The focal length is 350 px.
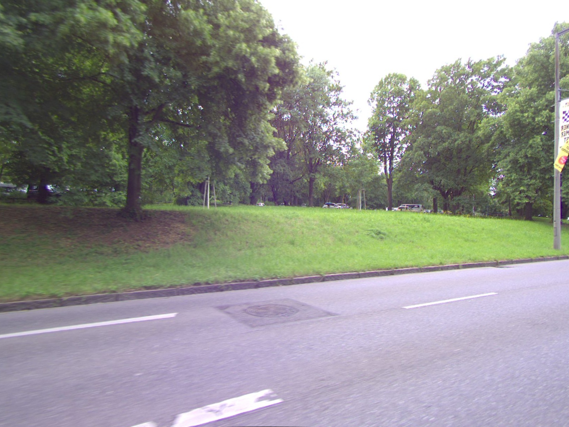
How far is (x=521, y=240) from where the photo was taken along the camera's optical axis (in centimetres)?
1974

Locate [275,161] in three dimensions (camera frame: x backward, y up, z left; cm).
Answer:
(-3934, 562, 102)

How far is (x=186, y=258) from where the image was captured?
974 centimetres

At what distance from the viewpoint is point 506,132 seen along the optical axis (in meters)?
32.1

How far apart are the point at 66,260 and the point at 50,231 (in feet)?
7.10

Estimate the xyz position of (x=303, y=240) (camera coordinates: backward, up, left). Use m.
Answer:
(-13.69, -1.00, -0.74)

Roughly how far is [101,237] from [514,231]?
2255 centimetres

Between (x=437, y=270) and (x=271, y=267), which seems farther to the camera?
(x=437, y=270)

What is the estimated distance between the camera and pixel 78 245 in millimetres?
9998

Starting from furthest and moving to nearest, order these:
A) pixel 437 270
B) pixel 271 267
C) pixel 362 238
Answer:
pixel 362 238
pixel 437 270
pixel 271 267

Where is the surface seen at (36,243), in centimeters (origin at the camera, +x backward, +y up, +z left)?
(-971, -82, 713)

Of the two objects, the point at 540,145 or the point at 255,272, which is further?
the point at 540,145

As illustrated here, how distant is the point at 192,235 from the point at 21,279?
5.75 meters

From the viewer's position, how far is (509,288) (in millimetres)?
7946

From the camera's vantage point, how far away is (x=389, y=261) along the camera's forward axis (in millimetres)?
11144

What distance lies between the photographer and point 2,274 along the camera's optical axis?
24.4ft

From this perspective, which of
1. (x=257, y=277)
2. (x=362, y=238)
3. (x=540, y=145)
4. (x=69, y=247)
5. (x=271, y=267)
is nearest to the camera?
(x=257, y=277)

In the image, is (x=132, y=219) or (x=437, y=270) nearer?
(x=437, y=270)

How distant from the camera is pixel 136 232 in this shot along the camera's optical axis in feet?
37.7

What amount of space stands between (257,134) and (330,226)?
662 centimetres

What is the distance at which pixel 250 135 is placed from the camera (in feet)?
34.8

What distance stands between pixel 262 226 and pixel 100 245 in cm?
623

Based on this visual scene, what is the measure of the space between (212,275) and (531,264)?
1138 centimetres
